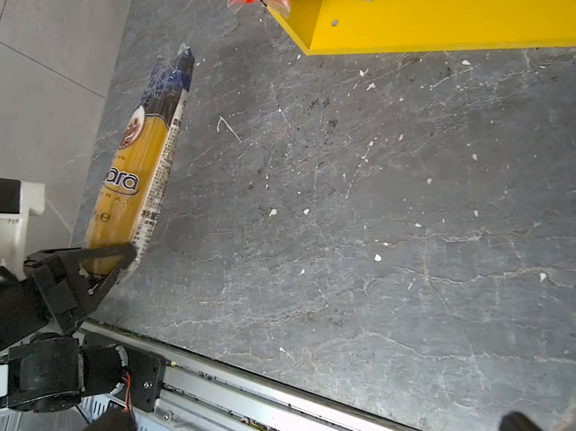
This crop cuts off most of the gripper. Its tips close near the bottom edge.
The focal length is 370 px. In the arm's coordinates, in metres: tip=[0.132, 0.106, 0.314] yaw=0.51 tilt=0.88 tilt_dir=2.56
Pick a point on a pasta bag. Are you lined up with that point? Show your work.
Pasta bag: at (144, 151)
Where the gripper would land if lowered straight down: (469, 354)
Offset right in the picture ≈ -0.311 m
Offset up in the picture ≈ 0.210 m
Picture right, in the arm's axes = (cos(yaw), sin(yaw)) = (cos(0.51), sin(0.51)) = (0.873, 0.488)
Picture up, in the arm's axes = (-sin(yaw), cos(yaw)) = (-0.488, 0.873)
Move = offset right · picture right + offset up · picture up = -0.311 · (0.873, 0.488) + 0.210 · (-0.488, 0.873) = (-0.374, 0.032) m
New position = tip + move = (0.132, 0.106) + (-0.374, 0.032) = (-0.242, 0.138) m
Length of the move = √((-0.374)² + 0.032²) = 0.375 m
Lined up (within 0.02 m)? 0.375 ≥ 0.02, so no
